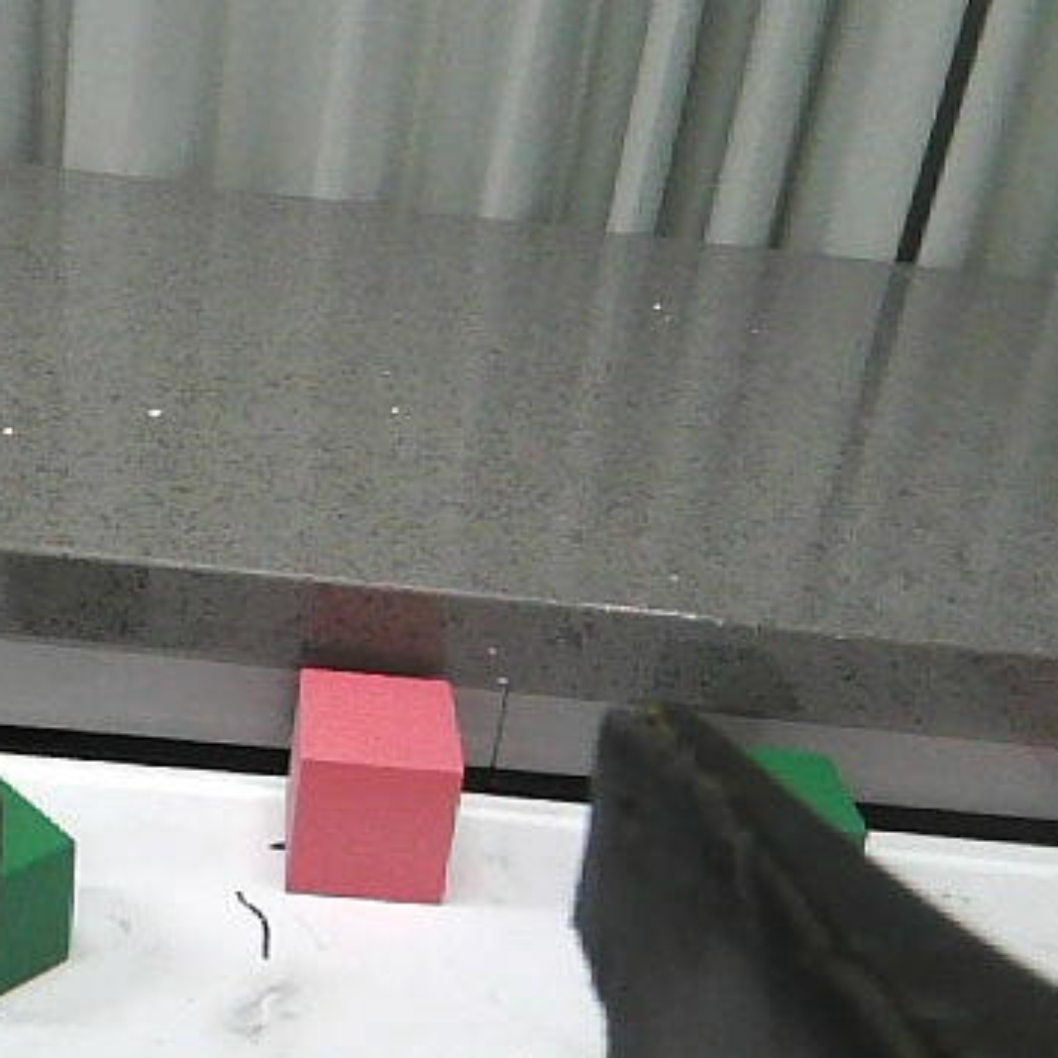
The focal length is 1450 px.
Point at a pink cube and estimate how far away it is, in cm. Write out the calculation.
Position in the image: (375, 786)
Edge pixels: (364, 900), (385, 675)
Apparent span = sqrt((385 - 364)^2 + (900 - 675)^2) = 226 px
True span ≈ 8.4 cm
Depth = focal length * true span / apparent span = 1450 * 8.4 / 226 = 53.9 cm
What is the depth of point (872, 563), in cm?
64.3
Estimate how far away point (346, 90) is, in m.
1.113
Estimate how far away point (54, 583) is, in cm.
57.3
